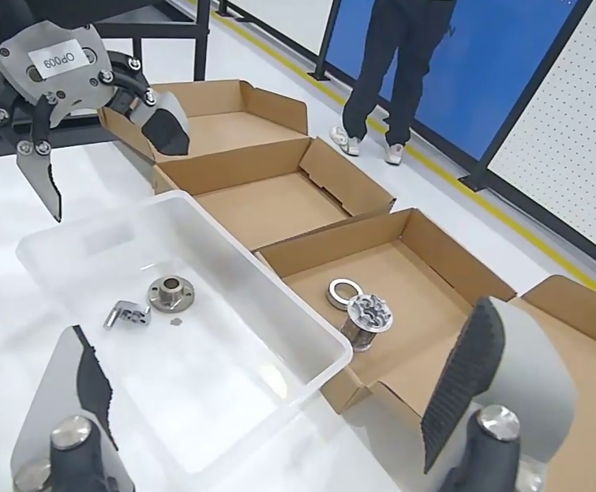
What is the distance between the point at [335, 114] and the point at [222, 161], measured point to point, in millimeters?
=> Estimated: 1890 mm.
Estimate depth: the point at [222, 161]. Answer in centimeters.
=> I'd say 63.7 cm.
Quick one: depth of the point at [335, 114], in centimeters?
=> 238.0 cm or so.
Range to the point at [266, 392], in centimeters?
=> Around 39.7 cm.
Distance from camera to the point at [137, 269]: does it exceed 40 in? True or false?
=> False
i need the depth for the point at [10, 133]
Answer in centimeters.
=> The camera is 25.6 cm from the point at [10, 133].
